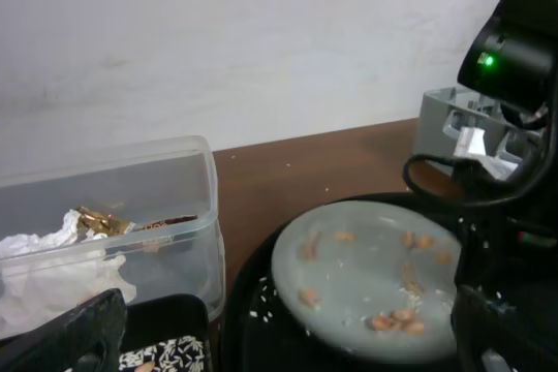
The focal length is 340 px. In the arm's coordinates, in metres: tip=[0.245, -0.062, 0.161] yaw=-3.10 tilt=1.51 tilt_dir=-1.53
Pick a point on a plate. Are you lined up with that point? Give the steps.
Plate: pixel (374, 274)
Where the gripper would land if lowered straight down: below the picture
Offset right in the picture ≈ 0.072 m
Offset up in the picture ≈ 0.172 m
Picture right, in the arm's axes = (cos(yaw), sin(yaw)) = (cos(-3.10), sin(-3.10)) = (-0.999, -0.042)
Picture up, in the arm's axes = (-sin(yaw), cos(yaw)) = (0.042, -0.999)
Move = offset right × picture right + offset up × picture up = 0.072 × (-0.999, -0.042) + 0.172 × (0.042, -0.999) = (-0.065, -0.175) m
New position = tip + move = (0.245, -0.062) + (-0.065, -0.175) = (0.180, -0.237) m
Distance to move = √((-0.065)² + (-0.175)²) = 0.187 m
Lined up (within 0.02 m)? 0.187 ≥ 0.02, so no
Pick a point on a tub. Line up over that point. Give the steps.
Tub: pixel (168, 216)
Where the gripper would land if lowered straight down: below the picture
Offset right in the picture ≈ -0.166 m
Offset up in the picture ≈ 0.291 m
Picture right, in the arm's axes = (cos(yaw), sin(yaw)) = (cos(-3.10), sin(-3.10)) = (-0.999, -0.042)
Picture up, in the arm's axes = (-sin(yaw), cos(yaw)) = (0.042, -0.999)
Move = offset right × picture right + offset up × picture up = -0.166 × (-0.999, -0.042) + 0.291 × (0.042, -0.999) = (0.178, -0.284) m
New position = tip + move = (0.245, -0.062) + (0.178, -0.284) = (0.423, -0.346) m
Distance to move = √(0.178² + (-0.284)²) = 0.335 m
Lined up before moving (within 0.02 m)? 0.335 ≥ 0.02, so no
